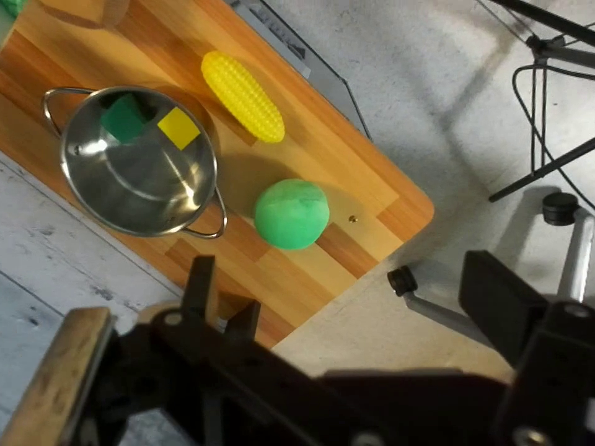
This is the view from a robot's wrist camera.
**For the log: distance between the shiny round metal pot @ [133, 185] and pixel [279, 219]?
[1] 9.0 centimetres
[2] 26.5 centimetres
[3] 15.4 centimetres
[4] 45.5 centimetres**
3

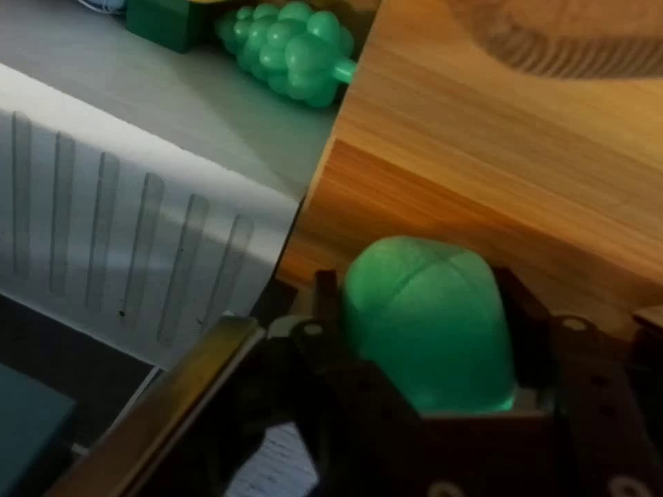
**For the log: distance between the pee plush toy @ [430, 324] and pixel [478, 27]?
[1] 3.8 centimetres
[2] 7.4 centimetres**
2

